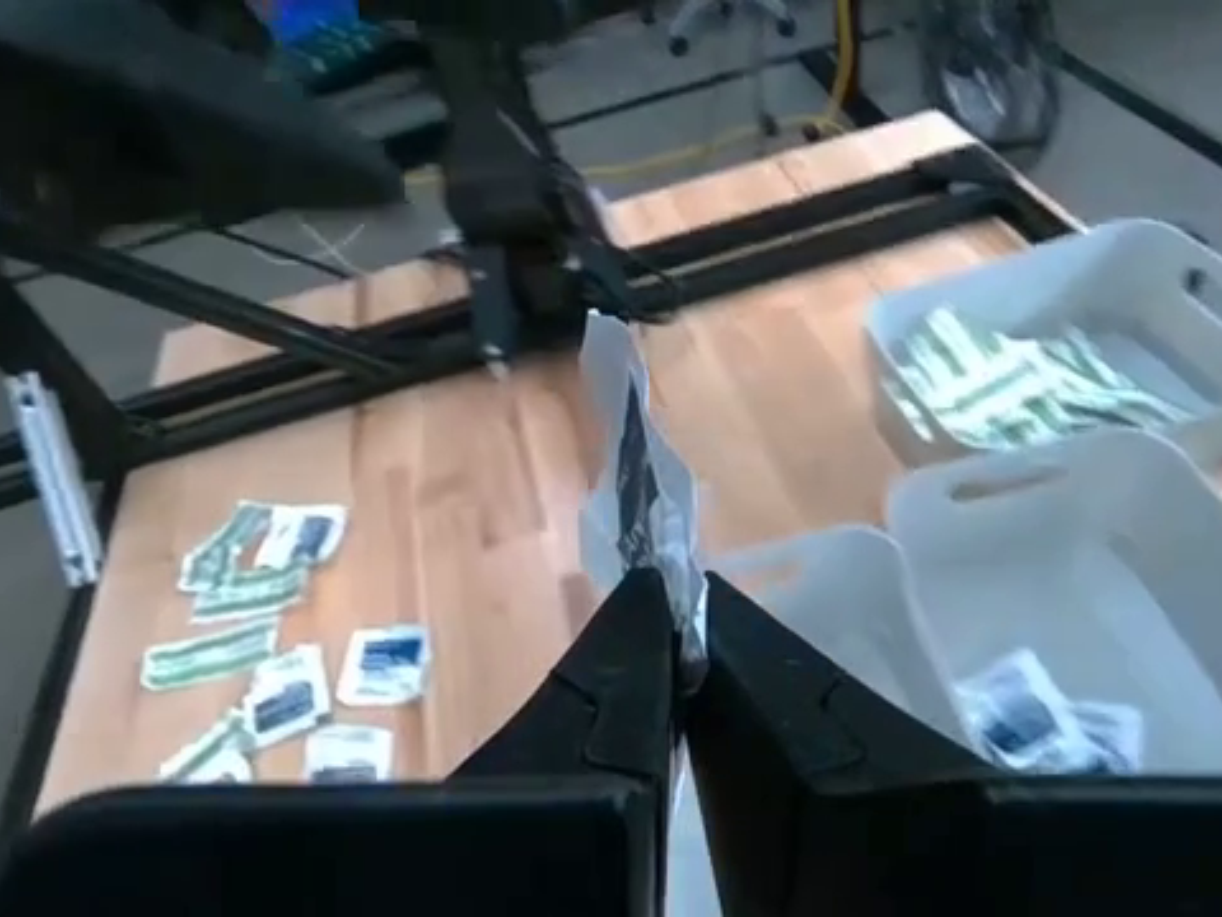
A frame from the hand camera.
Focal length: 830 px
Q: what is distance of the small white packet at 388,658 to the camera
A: Somewhere near 47.8 cm.
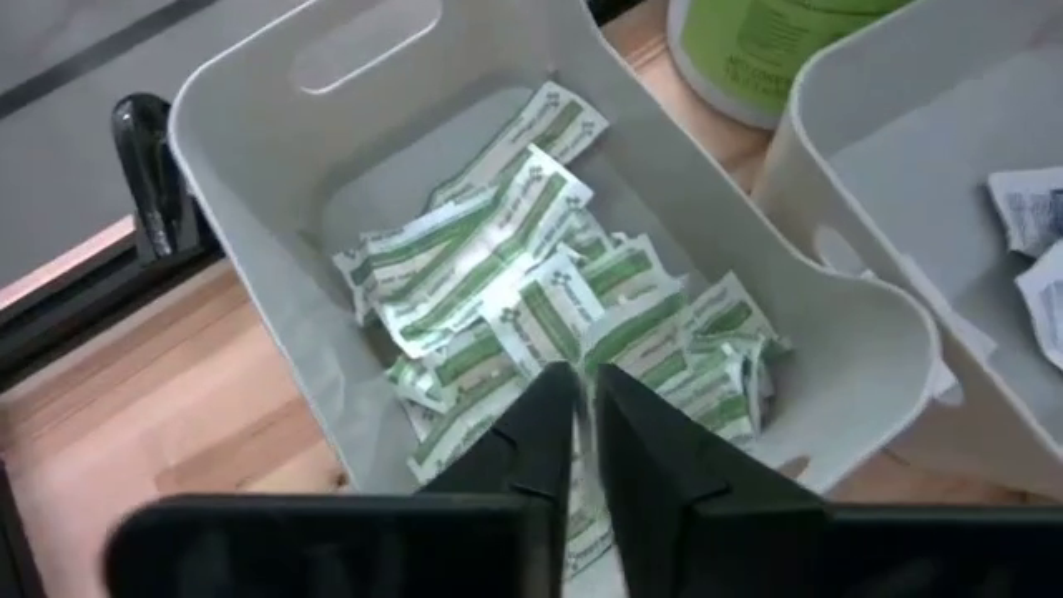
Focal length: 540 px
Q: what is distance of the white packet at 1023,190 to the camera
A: Somewhere near 20.8 cm.
